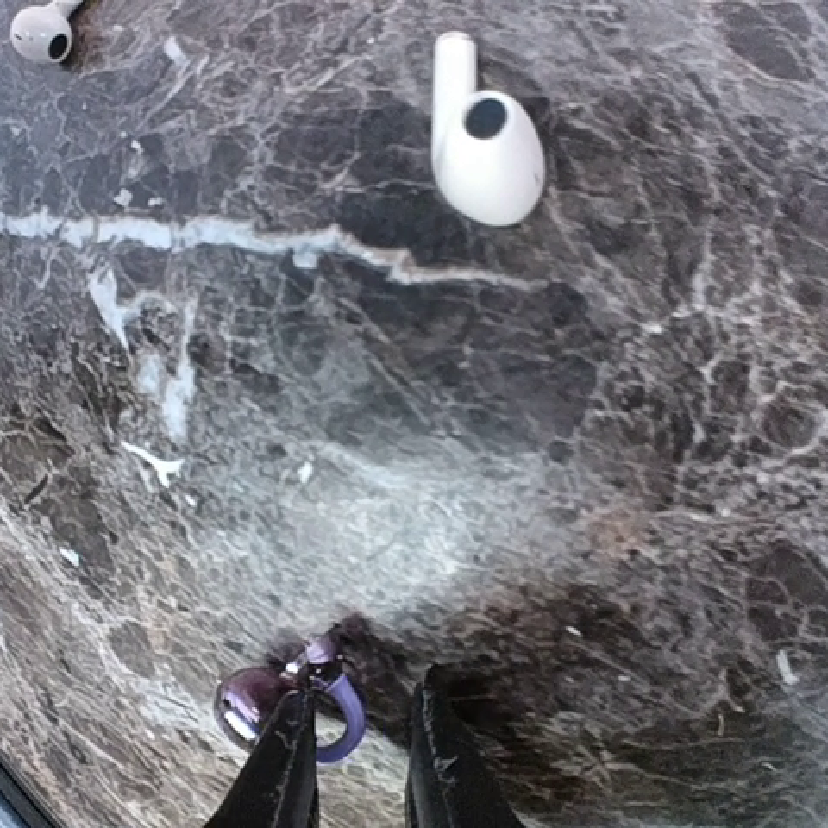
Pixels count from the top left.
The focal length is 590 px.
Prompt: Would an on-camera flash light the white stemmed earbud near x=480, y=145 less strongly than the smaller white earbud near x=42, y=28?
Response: no

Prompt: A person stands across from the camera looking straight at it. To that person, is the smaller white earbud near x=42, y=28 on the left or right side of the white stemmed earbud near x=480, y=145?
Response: right

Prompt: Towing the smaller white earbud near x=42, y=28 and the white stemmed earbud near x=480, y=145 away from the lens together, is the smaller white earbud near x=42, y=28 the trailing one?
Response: no

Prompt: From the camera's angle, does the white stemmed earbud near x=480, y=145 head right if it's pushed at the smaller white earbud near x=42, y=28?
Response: no

